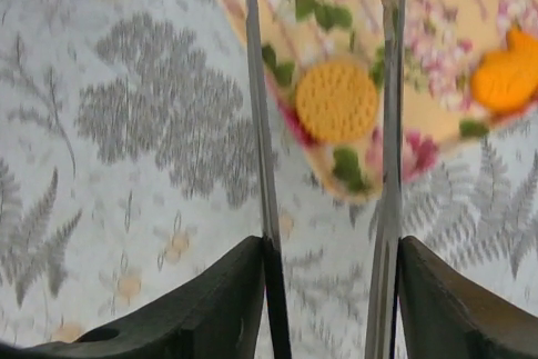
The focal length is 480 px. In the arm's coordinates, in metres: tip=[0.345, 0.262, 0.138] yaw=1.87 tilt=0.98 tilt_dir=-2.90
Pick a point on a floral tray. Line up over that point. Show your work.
Floral tray: pixel (479, 16)
Going straight down, the gripper lands at: (314, 241)
Offset right in the image ≈ 0.103 m
Offset up in the image ≈ 0.139 m
Image right, in the arm's axes = (cos(yaw), sin(yaw)) = (cos(1.87), sin(1.87)) = (-0.295, 0.956)
Image up, in the arm's axes = (-sin(yaw), cos(yaw)) = (-0.956, -0.295)
Move = offset right × image right + offset up × image up = 0.103 × (-0.295, 0.956) + 0.139 × (-0.956, -0.295) = (-0.163, 0.057) m
Target = tip + move = (0.345, 0.262) + (-0.163, 0.057) = (0.182, 0.319) m
Length of the move = √((-0.163)² + 0.057²) = 0.173 m
Already lined up (within 0.02 m)? 0.173 ≥ 0.02, so no
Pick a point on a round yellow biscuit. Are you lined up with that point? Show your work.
Round yellow biscuit: pixel (336, 100)
Going straight down, the gripper lands at: (314, 241)
Offset right in the image ≈ 0.012 m
Offset up in the image ≈ 0.081 m
Image right, in the arm's axes = (cos(yaw), sin(yaw)) = (cos(1.87), sin(1.87)) = (-0.295, 0.956)
Image up, in the arm's axes = (-sin(yaw), cos(yaw)) = (-0.956, -0.295)
Move = offset right × image right + offset up × image up = 0.012 × (-0.295, 0.956) + 0.081 × (-0.956, -0.295) = (-0.081, -0.012) m
Target = tip + move = (0.345, 0.262) + (-0.081, -0.012) = (0.264, 0.250) m
Length of the move = √((-0.081)² + (-0.012)²) = 0.082 m
Lined up (within 0.02 m)? 0.082 ≥ 0.02, so no
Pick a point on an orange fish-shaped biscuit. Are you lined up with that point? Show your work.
Orange fish-shaped biscuit: pixel (513, 75)
Going straight down, the gripper lands at: (314, 241)
Offset right in the image ≈ 0.115 m
Offset up in the image ≈ 0.096 m
Image right, in the arm's axes = (cos(yaw), sin(yaw)) = (cos(1.87), sin(1.87)) = (-0.295, 0.956)
Image up, in the arm's axes = (-sin(yaw), cos(yaw)) = (-0.956, -0.295)
Move = offset right × image right + offset up × image up = 0.115 × (-0.295, 0.956) + 0.096 × (-0.956, -0.295) = (-0.126, 0.082) m
Target = tip + move = (0.345, 0.262) + (-0.126, 0.082) = (0.219, 0.344) m
Length of the move = √((-0.126)² + 0.082²) = 0.150 m
Lined up (within 0.02 m)? 0.150 ≥ 0.02, so no
